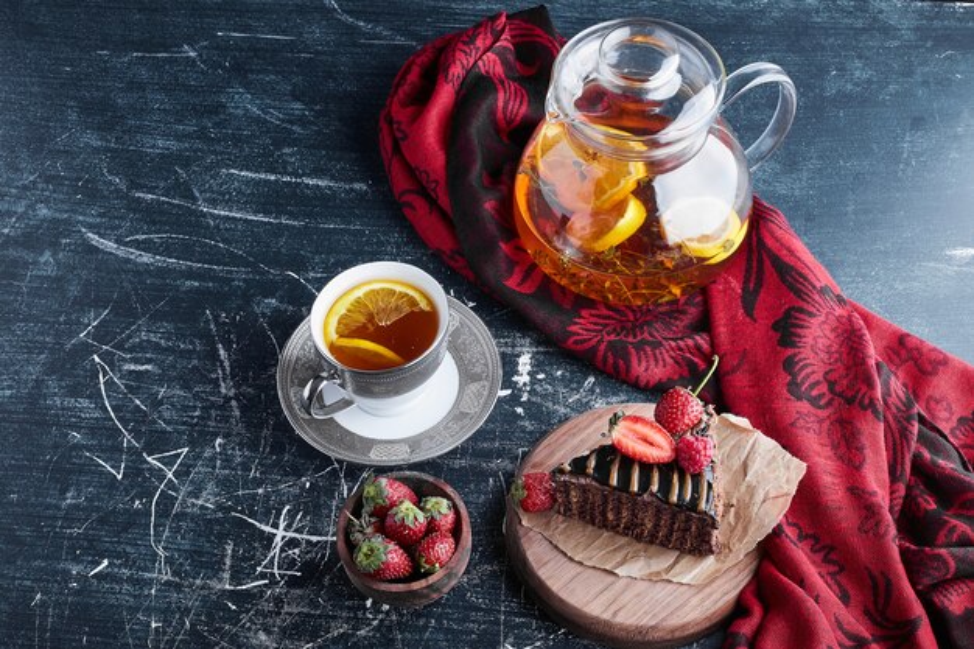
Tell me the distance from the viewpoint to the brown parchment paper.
Roughly 104.1 cm.
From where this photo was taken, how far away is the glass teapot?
Roughly 108.1 cm.
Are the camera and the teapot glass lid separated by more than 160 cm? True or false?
False.
